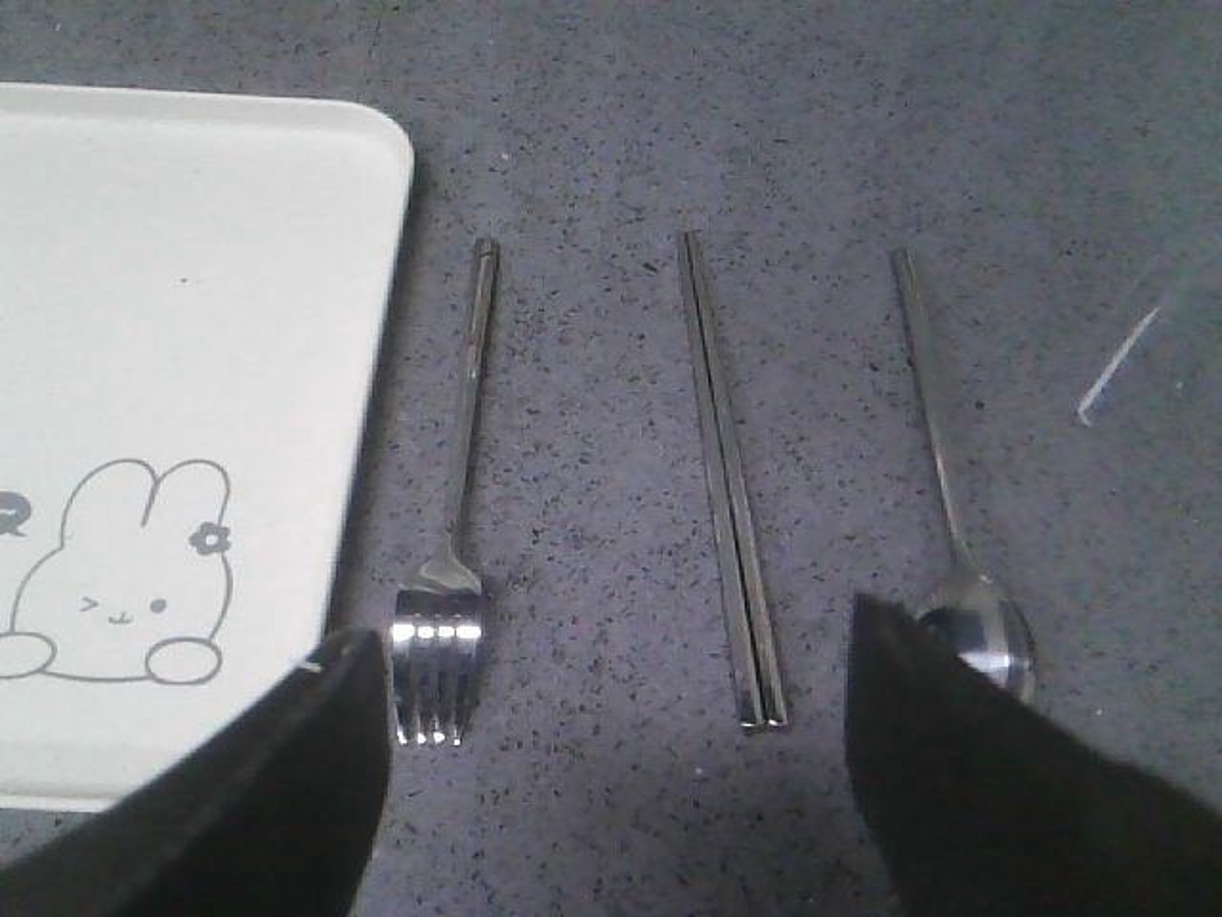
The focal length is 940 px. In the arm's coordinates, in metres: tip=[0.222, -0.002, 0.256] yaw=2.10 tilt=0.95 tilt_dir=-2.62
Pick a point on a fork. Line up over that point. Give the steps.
Fork: at (443, 600)
Where the gripper would land: (631, 889)
Gap right in the picture ≈ -0.052 m
Gap up in the picture ≈ 0.076 m
Picture right, in the arm's axes = (cos(yaw), sin(yaw)) = (cos(2.10), sin(2.10)) = (-0.505, 0.863)
Picture up, in the arm's axes = (-sin(yaw), cos(yaw)) = (-0.863, -0.505)
Move = gap right × picture right + gap up × picture up = -0.052 × (-0.505, 0.863) + 0.076 × (-0.863, -0.505) = (-0.039, -0.083) m
New position = tip + move = (0.222, -0.002) + (-0.039, -0.083) = (0.183, -0.085) m
Length of the move = √((-0.039)² + (-0.083)²) = 0.092 m
Lined up before moving (within 0.02 m)? 0.092 ≥ 0.02, so no
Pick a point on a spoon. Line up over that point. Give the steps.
Spoon: at (969, 610)
Where the gripper would land: (631, 889)
Gap right in the picture ≈ 0.102 m
Gap up in the picture ≈ 0.074 m
Picture right, in the arm's axes = (cos(yaw), sin(yaw)) = (cos(2.10), sin(2.10)) = (-0.505, 0.863)
Picture up, in the arm's axes = (-sin(yaw), cos(yaw)) = (-0.863, -0.505)
Move = gap right × picture right + gap up × picture up = 0.102 × (-0.505, 0.863) + 0.074 × (-0.863, -0.505) = (-0.115, 0.051) m
New position = tip + move = (0.222, -0.002) + (-0.115, 0.051) = (0.107, 0.049) m
Length of the move = √((-0.115)² + 0.051²) = 0.126 m
Lined up before moving (within 0.02 m)? 0.126 ≥ 0.02, so no
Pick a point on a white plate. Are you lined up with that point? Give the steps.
White plate: at (201, 243)
Where the gripper would land: (631, 889)
Gap right in the picture ≈ -0.152 m
Gap up in the picture ≈ 0.216 m
Picture right, in the arm's axes = (cos(yaw), sin(yaw)) = (cos(2.10), sin(2.10)) = (-0.505, 0.863)
Picture up, in the arm's axes = (-sin(yaw), cos(yaw)) = (-0.863, -0.505)
Move = gap right × picture right + gap up × picture up = -0.152 × (-0.505, 0.863) + 0.216 × (-0.863, -0.505) = (-0.110, -0.240) m
New position = tip + move = (0.222, -0.002) + (-0.110, -0.240) = (0.112, -0.242) m
Length of the move = √((-0.110)² + (-0.240)²) = 0.264 m
Lined up (within 0.02 m)? 0.264 ≥ 0.02, so no
